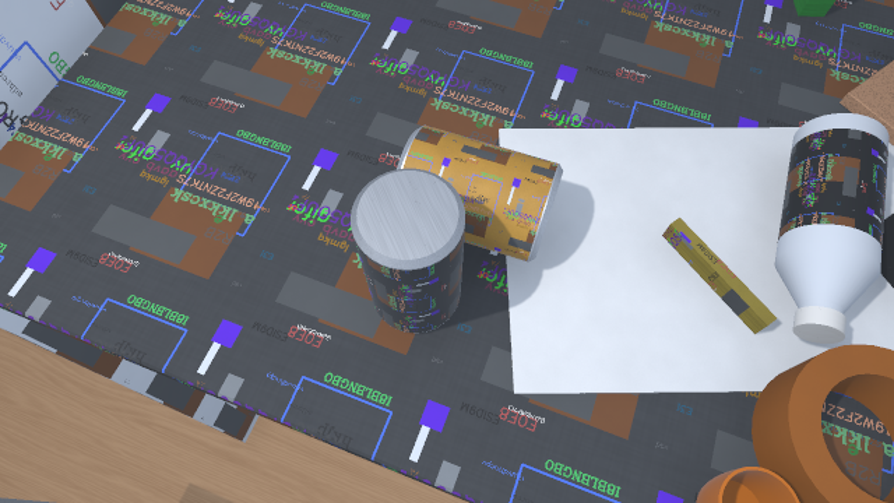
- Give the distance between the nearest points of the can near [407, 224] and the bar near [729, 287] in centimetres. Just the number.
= 16.4
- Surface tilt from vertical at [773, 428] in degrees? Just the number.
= 0
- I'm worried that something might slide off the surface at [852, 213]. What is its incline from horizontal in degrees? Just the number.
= 4
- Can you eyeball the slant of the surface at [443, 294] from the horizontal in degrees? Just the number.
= 90
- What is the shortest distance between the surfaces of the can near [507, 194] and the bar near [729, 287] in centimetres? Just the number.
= 8.8
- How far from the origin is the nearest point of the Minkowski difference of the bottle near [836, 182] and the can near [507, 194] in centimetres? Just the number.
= 16.4
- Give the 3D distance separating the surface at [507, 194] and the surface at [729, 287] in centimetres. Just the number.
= 17.7
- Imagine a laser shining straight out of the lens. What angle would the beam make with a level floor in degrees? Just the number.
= 65
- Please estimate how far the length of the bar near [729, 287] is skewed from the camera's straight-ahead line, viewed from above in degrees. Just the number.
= 35
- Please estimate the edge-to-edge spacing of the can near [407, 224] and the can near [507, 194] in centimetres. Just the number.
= 0.4
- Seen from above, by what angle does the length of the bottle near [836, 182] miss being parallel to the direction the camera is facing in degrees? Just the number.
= 20
